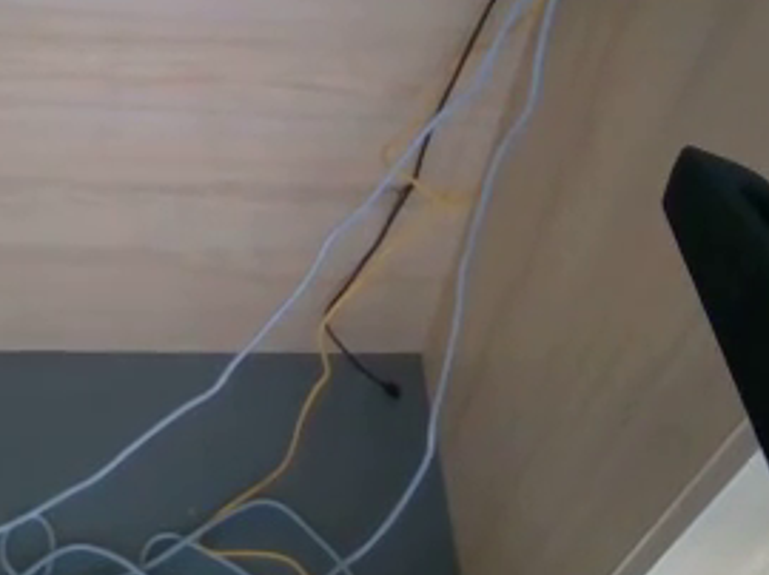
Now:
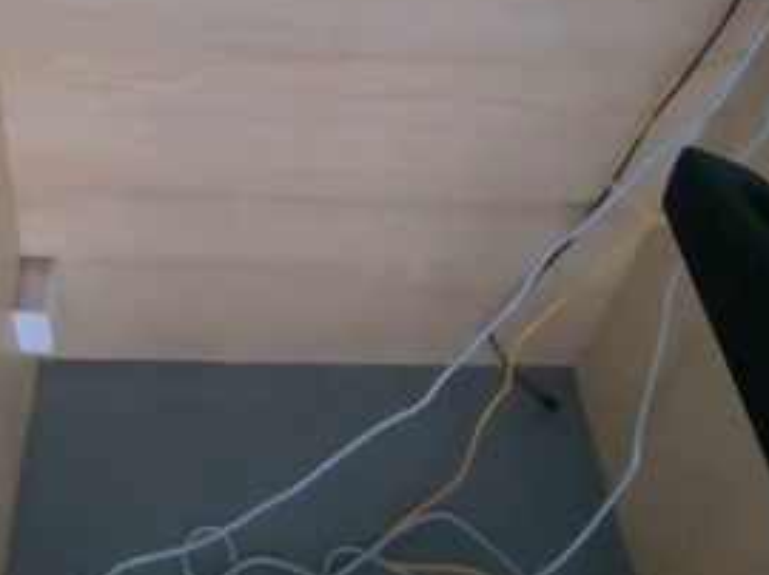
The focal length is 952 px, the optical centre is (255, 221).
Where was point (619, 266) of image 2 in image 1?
[445, 252]
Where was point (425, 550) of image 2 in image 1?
[246, 537]
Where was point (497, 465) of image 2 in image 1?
[330, 453]
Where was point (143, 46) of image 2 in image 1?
out of view
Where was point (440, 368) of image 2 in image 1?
[285, 357]
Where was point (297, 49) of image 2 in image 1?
[68, 35]
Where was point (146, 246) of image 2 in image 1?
out of view
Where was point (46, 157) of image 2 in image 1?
out of view
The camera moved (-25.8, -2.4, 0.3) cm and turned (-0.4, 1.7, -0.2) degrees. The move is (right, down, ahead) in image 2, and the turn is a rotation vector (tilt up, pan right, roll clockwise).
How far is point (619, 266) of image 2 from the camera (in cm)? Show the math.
Same point in image 1: (445, 252)
Lens distortion: small
Without the rotation = (445, 252) rotated by (0.4, -1.7, 0.2) degrees = (416, 246)
Disparity in x = 416 - 619 = -203 px
Pixels from centre = 416 - 255 = 161 px
Depth = (focal length * move right - pixels from centre * move ahead) / disparity = (952 * (-25.8) - 161 * 0.3) / (-203) = (-24561.6 - 48.3) / (-203) = -24609.9 / (-203) = 121.2 cm
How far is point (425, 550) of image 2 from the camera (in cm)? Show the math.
Same point in image 1: (246, 537)
Lens distortion: small
Without the rotation = (246, 537) rotated by (0.4, -1.7, 0.2) degrees = (217, 530)
Disparity in x = 217 - 425 = -208 px
Pixels from centre = 217 - 255 = -38 px
Depth = (focal length * move right - pixels from centre * move ahead) / disparity = (952 * (-25.8) - (-38) * 0.3) / (-208) = (-24561.6 - (-11.4)) / (-208) = -24550.2 / (-208) = 118.0 cm
